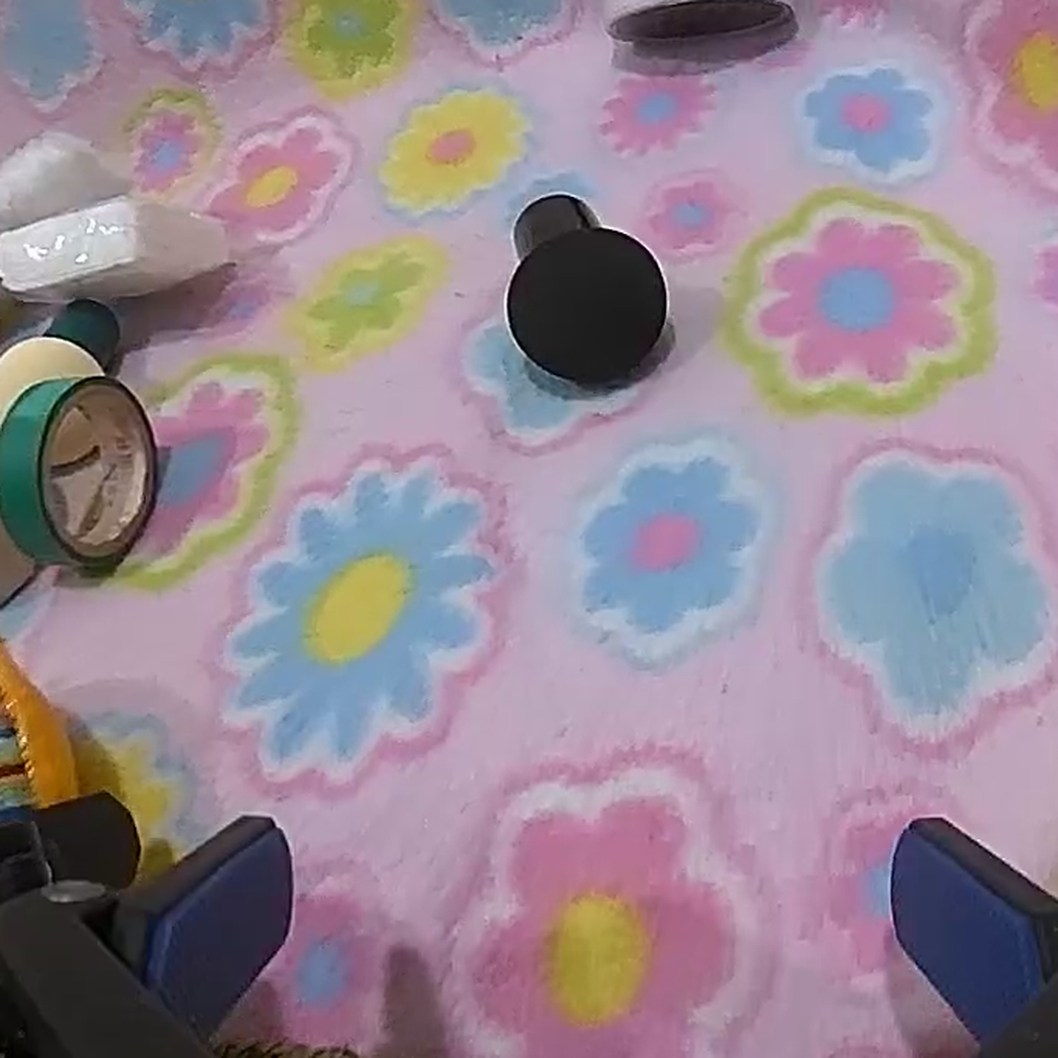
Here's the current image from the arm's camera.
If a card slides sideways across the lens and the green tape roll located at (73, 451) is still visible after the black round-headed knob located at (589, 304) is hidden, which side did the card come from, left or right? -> right
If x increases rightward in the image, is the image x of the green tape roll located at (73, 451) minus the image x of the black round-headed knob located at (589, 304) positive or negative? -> negative
